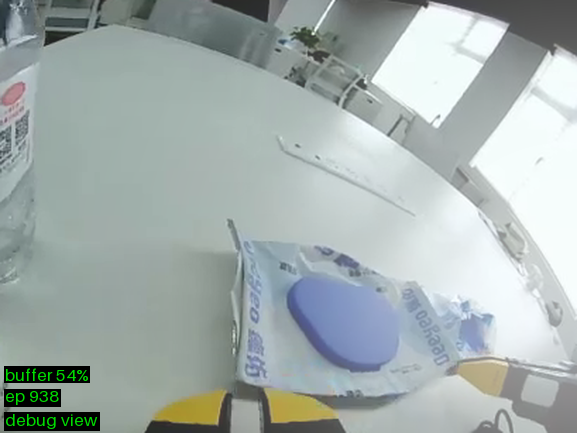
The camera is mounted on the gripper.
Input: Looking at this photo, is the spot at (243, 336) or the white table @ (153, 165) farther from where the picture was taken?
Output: the white table @ (153, 165)
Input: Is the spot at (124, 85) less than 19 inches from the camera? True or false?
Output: true
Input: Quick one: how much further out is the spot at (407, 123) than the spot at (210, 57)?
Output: 92.1 inches
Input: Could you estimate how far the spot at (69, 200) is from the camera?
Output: 6.3 inches
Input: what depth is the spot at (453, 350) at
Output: 8.6 inches
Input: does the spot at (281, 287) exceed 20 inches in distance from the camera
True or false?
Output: false
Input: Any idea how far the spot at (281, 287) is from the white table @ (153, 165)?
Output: 5.8 inches
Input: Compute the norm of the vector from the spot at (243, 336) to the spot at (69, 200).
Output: 5.7 inches
